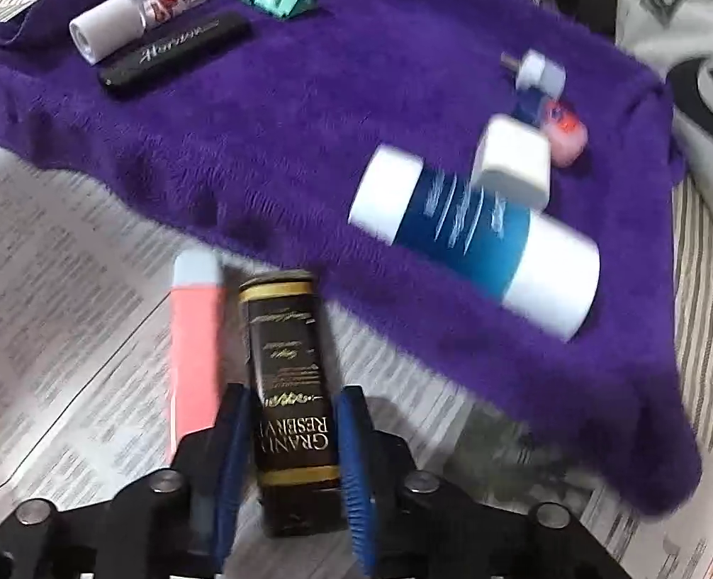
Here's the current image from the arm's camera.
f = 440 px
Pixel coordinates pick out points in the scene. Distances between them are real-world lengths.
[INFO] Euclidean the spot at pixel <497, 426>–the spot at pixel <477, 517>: 64 millimetres
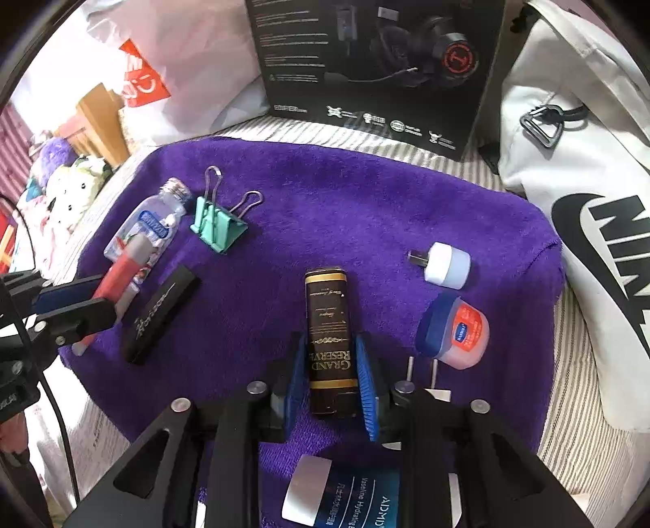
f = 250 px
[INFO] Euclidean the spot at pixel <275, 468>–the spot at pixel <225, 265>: 125 millimetres
